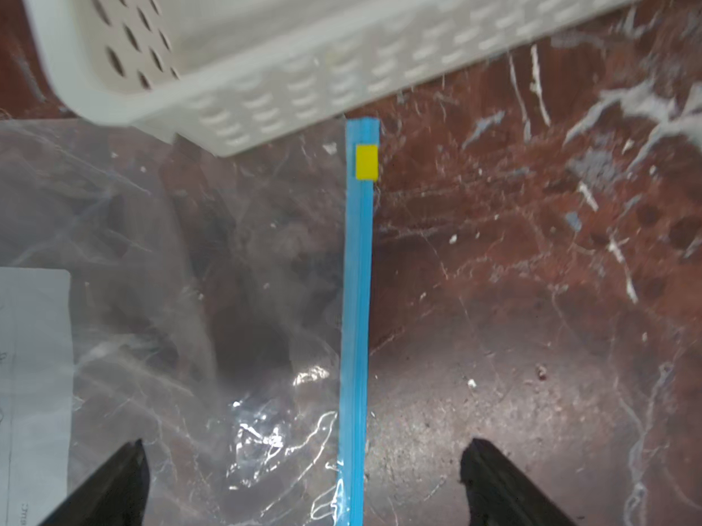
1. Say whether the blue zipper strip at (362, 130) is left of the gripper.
No
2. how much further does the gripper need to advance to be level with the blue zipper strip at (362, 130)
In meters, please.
0.107 m
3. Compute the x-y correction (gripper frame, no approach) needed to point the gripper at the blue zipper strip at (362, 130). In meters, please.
0.025 m to the right / 0.055 m up
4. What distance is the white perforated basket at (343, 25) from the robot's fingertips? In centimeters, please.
9.9 cm
